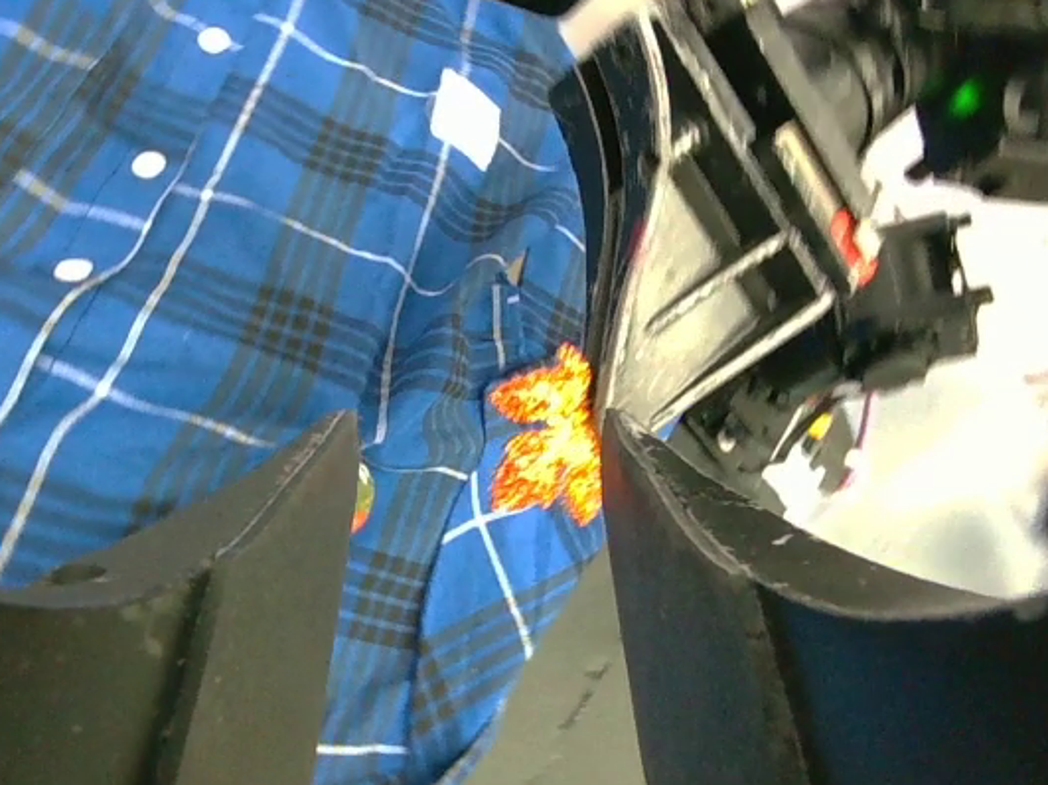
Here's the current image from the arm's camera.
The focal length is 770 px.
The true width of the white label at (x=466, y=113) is four centimetres.
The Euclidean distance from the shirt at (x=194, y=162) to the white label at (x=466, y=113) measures seventeen centimetres.
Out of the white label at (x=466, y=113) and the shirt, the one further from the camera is the white label.
